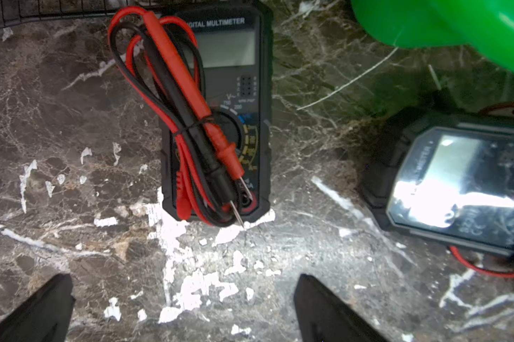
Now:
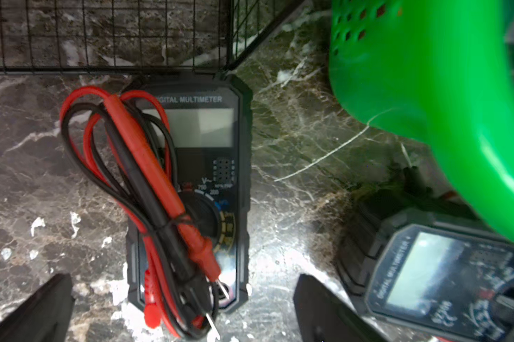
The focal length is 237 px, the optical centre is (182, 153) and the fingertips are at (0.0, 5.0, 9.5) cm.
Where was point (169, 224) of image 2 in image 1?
[197, 124]
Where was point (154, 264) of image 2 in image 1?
[185, 156]
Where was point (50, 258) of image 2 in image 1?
[96, 183]
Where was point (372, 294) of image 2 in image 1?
[394, 205]
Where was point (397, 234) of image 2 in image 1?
[418, 138]
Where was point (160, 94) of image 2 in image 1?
[189, 18]
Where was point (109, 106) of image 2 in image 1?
[147, 20]
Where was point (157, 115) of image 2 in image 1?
[187, 36]
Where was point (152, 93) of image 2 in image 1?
[183, 18]
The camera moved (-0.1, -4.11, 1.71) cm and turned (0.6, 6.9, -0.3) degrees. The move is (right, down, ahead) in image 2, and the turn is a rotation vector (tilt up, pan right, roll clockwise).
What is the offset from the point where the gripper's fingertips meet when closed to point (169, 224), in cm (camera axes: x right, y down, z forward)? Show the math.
Match in image 1: (197, 124)
Lens distortion: small
Corrected for the turn = (197, 124) rotated by (-0.6, -6.9, 0.3) degrees = (169, 127)
Disparity in y = 127 − 224 = -97 px
Pixels from centre = 127 − 153 = -26 px
Depth = (focal length × move down − pixels from centre × move ahead) ÷ disparity = (237 × (-4.11) − (-26) × 1.71) ÷ (-97) = (-974.07 − (-44.46)) ÷ (-97) = -929.61 ÷ (-97) = 9.6 cm
Right of the camera ≈ -0.5 cm
Down from the camera ≈ 2.7 cm
Offset = (right, down, depth) − fingertips = (-0.5, 2.7, 9.6) − (0.0, 5.0, 9.5) = (-0.5, -2.3, 0.1) cm
Would the fingertips close on that exact spot? no
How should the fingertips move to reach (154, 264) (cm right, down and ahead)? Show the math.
Match in image 1: (185, 156)
Lens distortion: small
Corrected for the turn = (185, 156) rotated by (-0.6, -6.9, 0.3) degrees = (156, 158)
Disparity in y = 158 − 264 = -106 px
Pixels from centre = 158 − 153 = 5 px
Depth = (focal length × move down − pixels from centre × move ahead) ÷ disparity = (237 × (-4.11) − 5 × 1.71) ÷ (-106) = (-974.07 − 8.55) ÷ (-106) = -982.62 ÷ (-106) = 9.3 cm
Right of the camera ≈ -1.1 cm
Down from the camera ≈ 4.1 cm
Offset = (right, down, depth) − fingertips = (-1.1, 4.1, 9.3) − (0.0, 5.0, 9.5) = (-1.1, -0.9, -0.2) cm
Would the fingertips close on that exact spot? maybe
